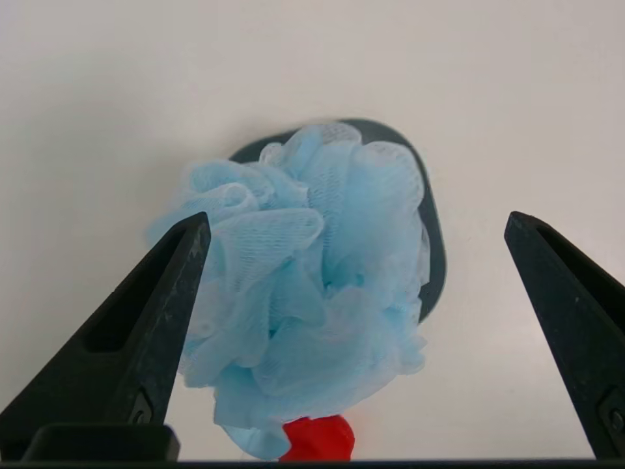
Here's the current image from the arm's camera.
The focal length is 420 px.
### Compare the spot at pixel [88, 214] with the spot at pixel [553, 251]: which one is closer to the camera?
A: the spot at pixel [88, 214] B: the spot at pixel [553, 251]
B

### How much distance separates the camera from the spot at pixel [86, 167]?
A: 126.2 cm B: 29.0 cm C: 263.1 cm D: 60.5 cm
B

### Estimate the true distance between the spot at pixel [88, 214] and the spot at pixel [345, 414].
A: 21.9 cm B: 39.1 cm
A

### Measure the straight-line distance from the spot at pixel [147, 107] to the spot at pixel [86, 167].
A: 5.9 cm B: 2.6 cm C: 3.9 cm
A

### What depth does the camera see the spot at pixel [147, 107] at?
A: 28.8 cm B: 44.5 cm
A

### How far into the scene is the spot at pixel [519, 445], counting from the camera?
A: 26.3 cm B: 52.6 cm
A

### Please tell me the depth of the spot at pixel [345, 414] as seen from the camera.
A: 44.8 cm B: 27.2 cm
B

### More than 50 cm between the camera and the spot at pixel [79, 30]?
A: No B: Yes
A

